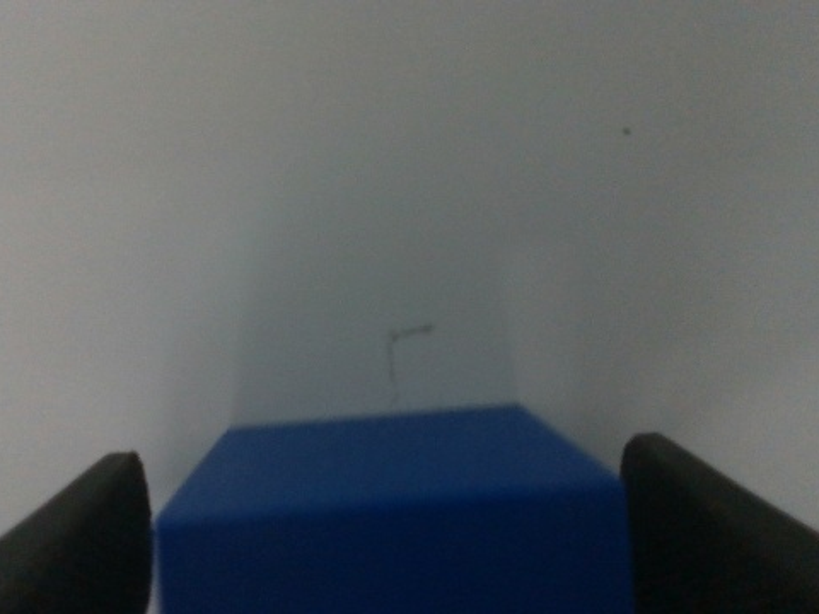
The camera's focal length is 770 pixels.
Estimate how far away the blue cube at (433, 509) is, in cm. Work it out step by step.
Real size ≈ 6.3 cm
Edge pixels: (166, 509), (625, 509)
Apparent size = 625 − 166 = 459 px
Depth = focal length × real size / apparent size = 770 × 6.3 / 459 = 10.6 cm
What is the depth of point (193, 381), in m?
0.145
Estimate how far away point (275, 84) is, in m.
0.146
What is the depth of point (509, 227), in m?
0.146
